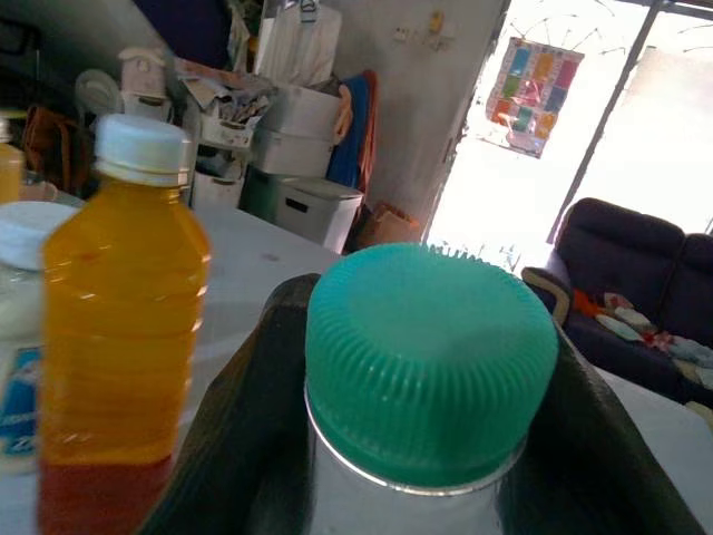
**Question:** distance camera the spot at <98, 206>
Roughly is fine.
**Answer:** 6in

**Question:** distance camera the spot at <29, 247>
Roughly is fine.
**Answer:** 7in

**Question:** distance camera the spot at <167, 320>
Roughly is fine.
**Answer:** 6in

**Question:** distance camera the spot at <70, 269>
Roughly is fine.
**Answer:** 6in

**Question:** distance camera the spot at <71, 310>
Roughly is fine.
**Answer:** 6in

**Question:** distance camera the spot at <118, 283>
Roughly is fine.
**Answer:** 6in

